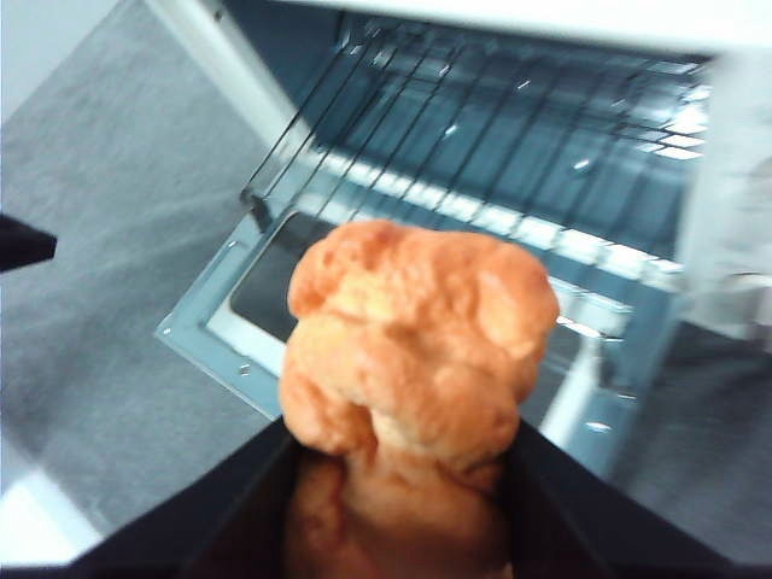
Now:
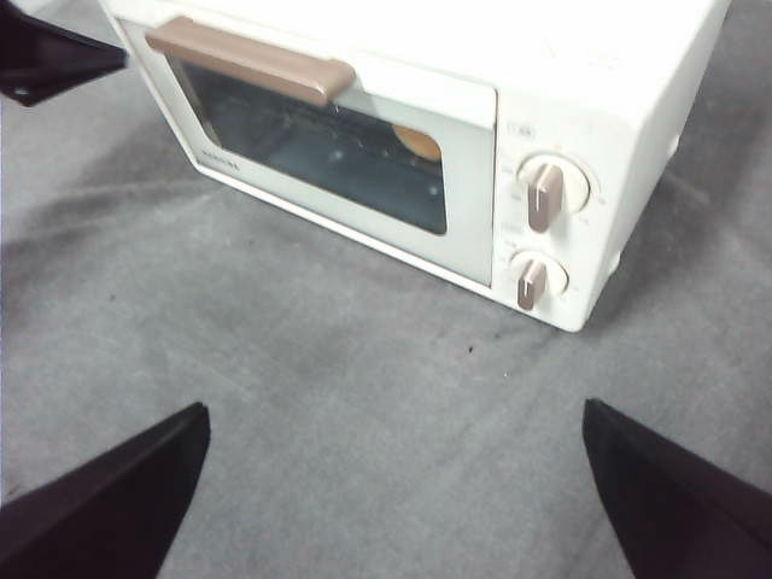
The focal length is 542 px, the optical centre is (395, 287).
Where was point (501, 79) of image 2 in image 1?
[752, 25]
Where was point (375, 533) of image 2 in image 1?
out of view
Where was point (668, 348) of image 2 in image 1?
out of view
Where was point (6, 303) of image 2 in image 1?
[118, 338]
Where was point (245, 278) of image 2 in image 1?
hidden
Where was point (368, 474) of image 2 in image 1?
hidden
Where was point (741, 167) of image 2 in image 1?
out of view
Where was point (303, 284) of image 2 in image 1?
hidden
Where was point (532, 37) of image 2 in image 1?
out of view
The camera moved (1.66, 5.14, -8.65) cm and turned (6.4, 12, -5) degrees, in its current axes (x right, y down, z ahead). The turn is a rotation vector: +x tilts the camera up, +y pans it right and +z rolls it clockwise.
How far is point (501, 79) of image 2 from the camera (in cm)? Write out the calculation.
In image 1: (752, 25)
Lens distortion: small
Without the rotation = (752, 25) rotated by (-6.4, -12, 5) degrees = (612, 141)
Shift in x = 612 - 501 = 111 px
Pixels from centre = 612 - 395 = 217 px
Depth = (focal length · move right - pixels from centre · move ahead) / shift = (542 · 1.66 - 217 · (-8.65)) / 111 = (899.72 - (-1877.05)) / 111 = 2776.77 / 111 = 25.0 cm
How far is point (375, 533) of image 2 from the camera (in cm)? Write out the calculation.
In image 1: out of view, so can't triangulate
Estimated depth ≈ 33.5 cm
